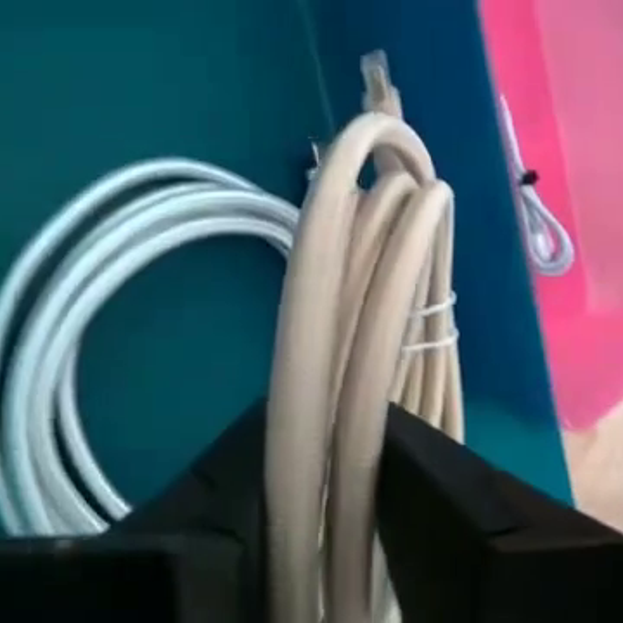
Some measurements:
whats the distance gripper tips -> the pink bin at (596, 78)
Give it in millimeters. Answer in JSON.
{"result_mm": 316}
